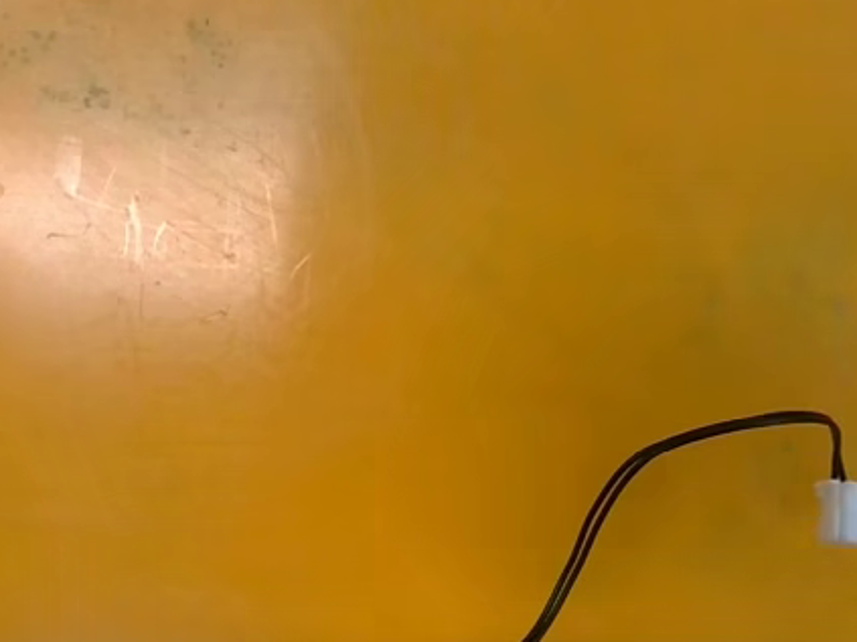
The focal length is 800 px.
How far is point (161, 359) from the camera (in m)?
0.125
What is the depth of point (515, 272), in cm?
12.5
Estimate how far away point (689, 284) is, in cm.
12.6
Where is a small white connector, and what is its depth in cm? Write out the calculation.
Location: (841, 511)
Edges: (837, 543), (844, 480)
Apparent size = √((844 − 837)² + (543 − 480)²) = 63 px
True size ≈ 1.1 cm
Distance = focal length × true size / apparent size = 800 × 1.1 / 63 = 14.0 cm
